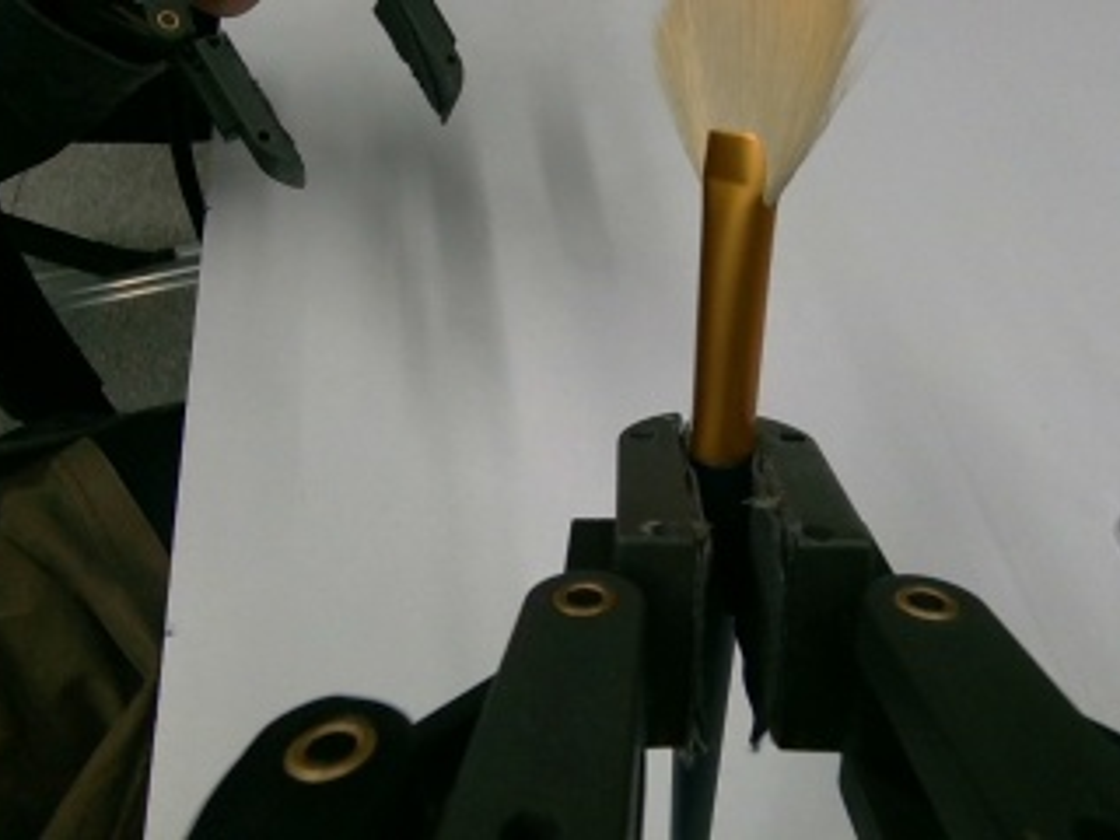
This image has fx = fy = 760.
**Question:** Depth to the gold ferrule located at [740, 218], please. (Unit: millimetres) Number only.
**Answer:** 82

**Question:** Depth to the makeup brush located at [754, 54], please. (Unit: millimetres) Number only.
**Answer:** 76

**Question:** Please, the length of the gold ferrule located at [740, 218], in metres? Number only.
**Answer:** 0.038

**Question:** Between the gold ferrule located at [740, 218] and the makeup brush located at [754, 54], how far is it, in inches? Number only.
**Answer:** 0.6

